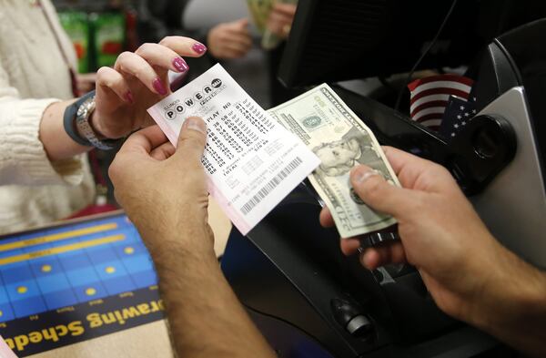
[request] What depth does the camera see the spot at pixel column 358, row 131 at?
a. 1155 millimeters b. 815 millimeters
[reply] b. 815 millimeters
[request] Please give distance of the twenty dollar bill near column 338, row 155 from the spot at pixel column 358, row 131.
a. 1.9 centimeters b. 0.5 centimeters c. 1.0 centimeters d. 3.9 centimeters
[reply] d. 3.9 centimeters
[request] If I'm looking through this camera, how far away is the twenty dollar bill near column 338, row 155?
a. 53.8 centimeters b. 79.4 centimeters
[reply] b. 79.4 centimeters
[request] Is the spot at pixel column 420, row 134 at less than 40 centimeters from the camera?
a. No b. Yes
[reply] a. No
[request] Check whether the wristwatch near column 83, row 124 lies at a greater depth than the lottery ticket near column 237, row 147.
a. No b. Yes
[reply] b. Yes
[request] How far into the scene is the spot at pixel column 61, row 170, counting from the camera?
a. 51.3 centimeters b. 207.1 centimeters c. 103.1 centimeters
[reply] c. 103.1 centimeters
